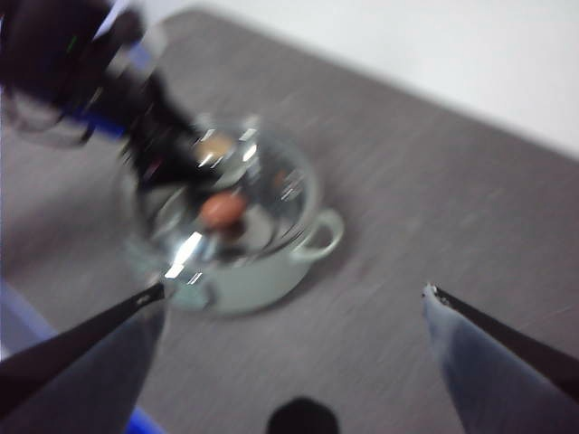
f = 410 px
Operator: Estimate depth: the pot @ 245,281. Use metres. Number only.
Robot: 0.443
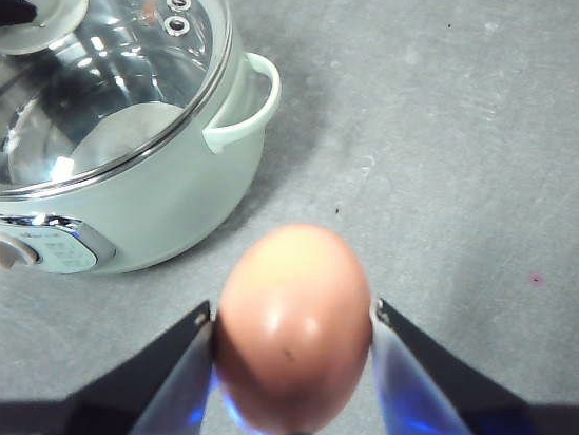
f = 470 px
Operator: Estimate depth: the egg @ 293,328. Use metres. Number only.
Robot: 0.109
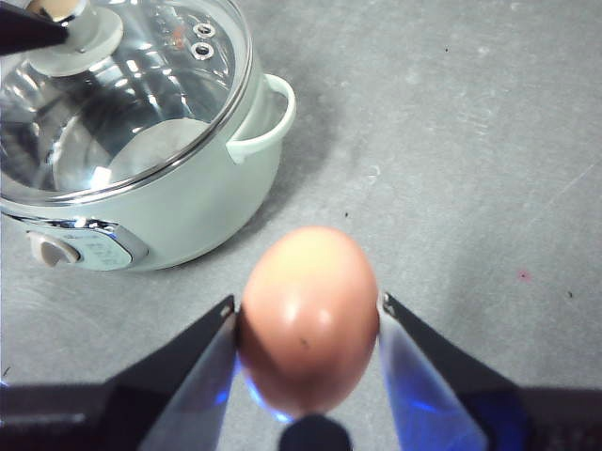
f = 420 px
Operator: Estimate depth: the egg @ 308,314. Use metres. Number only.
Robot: 0.110
